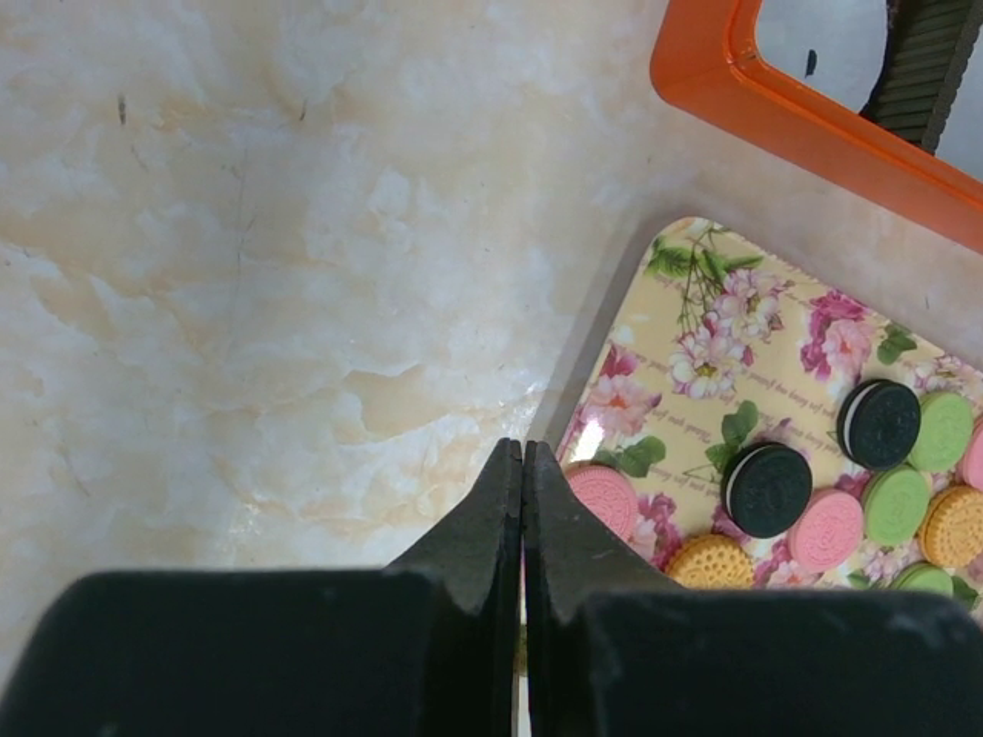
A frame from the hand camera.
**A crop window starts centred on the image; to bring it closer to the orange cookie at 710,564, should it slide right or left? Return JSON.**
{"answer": "right"}

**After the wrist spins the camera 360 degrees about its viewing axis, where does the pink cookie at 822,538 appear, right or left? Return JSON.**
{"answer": "right"}

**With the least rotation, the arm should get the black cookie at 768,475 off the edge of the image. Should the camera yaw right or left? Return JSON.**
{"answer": "left"}

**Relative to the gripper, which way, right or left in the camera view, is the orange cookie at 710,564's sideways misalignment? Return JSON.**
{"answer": "right"}

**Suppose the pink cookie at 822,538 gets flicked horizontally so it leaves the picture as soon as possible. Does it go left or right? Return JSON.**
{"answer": "right"}

